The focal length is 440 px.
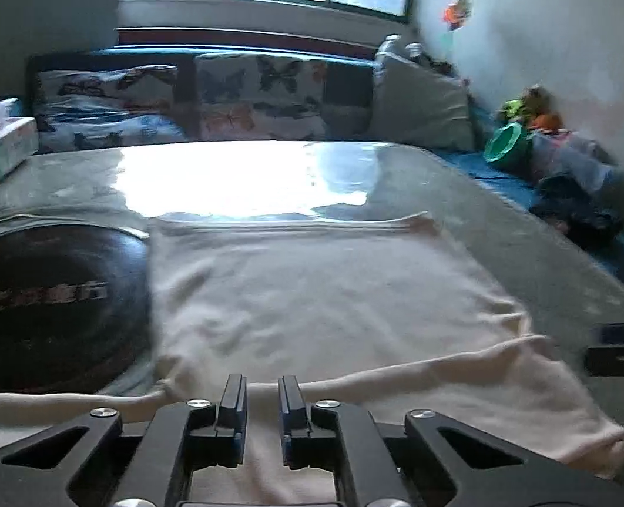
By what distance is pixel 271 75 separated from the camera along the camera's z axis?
73.26 inches

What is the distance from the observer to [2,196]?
39.5 centimetres

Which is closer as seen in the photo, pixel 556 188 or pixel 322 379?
pixel 322 379

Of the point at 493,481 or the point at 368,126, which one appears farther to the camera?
the point at 368,126

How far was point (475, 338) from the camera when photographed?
0.976ft

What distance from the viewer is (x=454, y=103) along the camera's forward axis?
2.214 meters

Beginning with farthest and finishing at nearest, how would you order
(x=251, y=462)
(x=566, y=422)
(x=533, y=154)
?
1. (x=533, y=154)
2. (x=566, y=422)
3. (x=251, y=462)

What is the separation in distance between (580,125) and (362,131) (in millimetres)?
1174

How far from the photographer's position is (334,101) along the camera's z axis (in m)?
2.099

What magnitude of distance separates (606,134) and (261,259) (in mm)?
2146

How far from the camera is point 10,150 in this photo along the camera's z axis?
1.428 feet

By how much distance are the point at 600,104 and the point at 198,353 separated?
7.508ft

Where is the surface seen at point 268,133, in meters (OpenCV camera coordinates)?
(-0.181, -0.528, 1.857)

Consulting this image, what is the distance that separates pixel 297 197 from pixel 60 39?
70.64 inches

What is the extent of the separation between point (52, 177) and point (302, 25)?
8.468 ft

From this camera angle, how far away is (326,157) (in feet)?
2.069

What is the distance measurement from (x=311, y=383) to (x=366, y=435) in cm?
14.7

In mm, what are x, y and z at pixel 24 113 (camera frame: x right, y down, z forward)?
(-1132, -590, 1415)

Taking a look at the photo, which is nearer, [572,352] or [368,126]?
[572,352]

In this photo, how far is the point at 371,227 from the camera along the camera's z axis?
42.7cm

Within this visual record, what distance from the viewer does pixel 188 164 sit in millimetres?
531

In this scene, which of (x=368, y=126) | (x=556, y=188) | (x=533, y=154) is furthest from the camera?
(x=368, y=126)

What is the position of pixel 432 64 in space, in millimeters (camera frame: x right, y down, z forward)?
(727, -1104, 2325)
